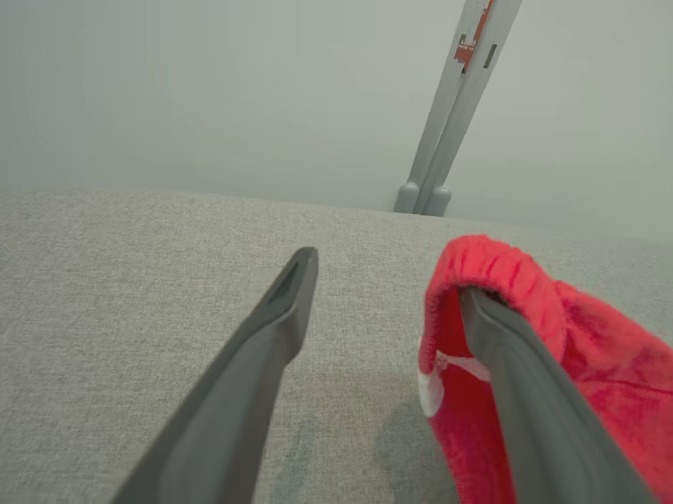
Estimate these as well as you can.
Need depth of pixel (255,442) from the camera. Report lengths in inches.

Roughly 2.7 in.

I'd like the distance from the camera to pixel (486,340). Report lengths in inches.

It's about 3.1 in away.

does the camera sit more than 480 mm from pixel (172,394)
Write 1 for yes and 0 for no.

0

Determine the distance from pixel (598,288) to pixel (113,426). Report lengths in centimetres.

Around 38.3 cm.

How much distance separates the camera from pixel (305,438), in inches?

The camera is 7.2 in from pixel (305,438).

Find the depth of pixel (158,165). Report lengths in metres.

Estimated at 0.623 m.

